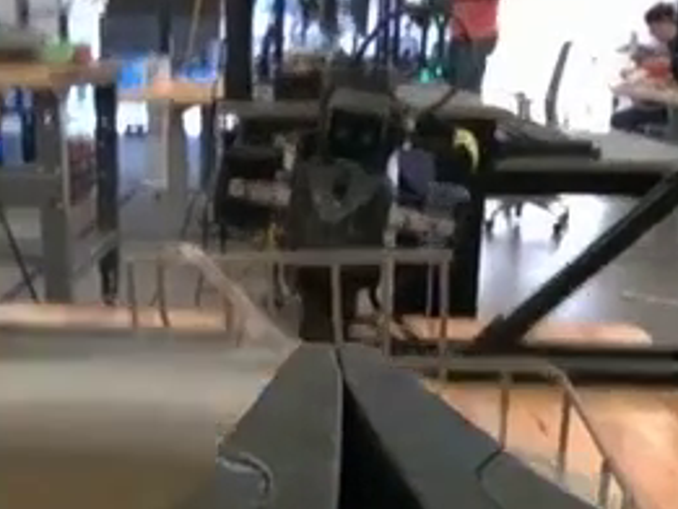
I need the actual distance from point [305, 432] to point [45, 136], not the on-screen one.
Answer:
2435 mm
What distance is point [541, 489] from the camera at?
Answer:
70 mm
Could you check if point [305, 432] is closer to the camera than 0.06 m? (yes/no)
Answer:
no
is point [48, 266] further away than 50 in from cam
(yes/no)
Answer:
yes
